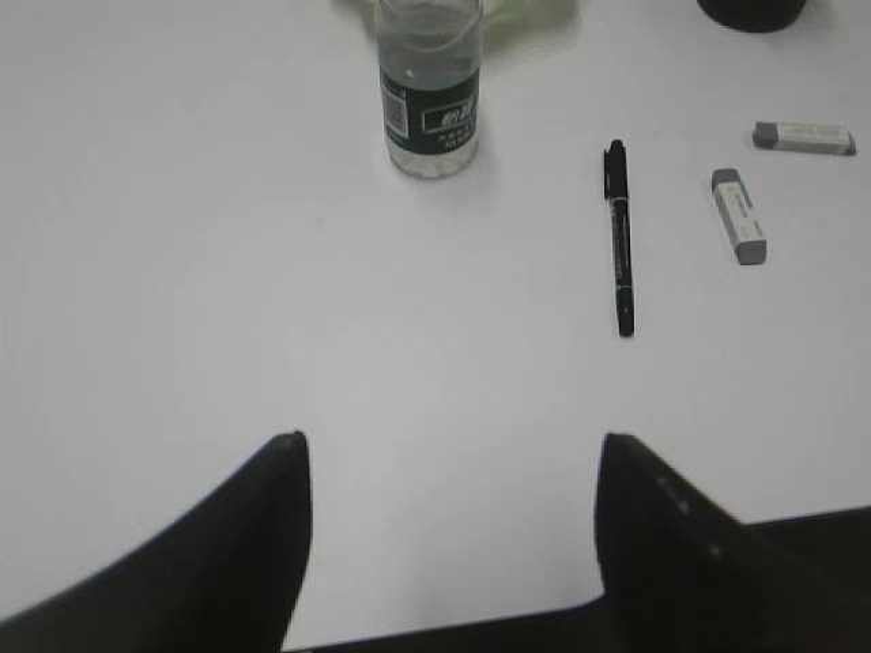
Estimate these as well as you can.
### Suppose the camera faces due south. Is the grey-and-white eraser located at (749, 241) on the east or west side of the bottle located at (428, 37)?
West.

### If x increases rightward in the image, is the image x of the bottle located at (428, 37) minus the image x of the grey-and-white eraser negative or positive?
Negative.

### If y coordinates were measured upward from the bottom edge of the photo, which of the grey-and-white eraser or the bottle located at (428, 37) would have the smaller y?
The grey-and-white eraser.

